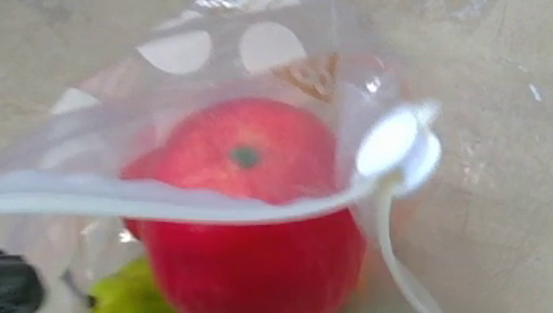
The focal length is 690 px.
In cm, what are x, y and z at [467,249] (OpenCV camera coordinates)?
(8.6, 4.2, 30.9)

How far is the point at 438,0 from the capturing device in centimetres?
36.1

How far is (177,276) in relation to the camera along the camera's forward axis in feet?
0.682

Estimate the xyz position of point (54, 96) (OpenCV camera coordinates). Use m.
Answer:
(-0.144, -0.038, 0.444)

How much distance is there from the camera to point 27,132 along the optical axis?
43.8 cm

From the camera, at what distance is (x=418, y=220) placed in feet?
1.059

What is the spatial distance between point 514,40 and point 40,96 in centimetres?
29.1

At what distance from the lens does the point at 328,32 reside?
37.3 cm

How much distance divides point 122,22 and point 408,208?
227 mm

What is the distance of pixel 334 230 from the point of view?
21.5 cm

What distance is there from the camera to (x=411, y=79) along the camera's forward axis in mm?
351

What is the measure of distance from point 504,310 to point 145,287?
0.154m

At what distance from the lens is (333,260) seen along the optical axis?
21.7 centimetres

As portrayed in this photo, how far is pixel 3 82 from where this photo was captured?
46.8 cm

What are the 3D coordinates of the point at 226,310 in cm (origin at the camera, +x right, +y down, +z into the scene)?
(-1.6, 4.8, 20.9)
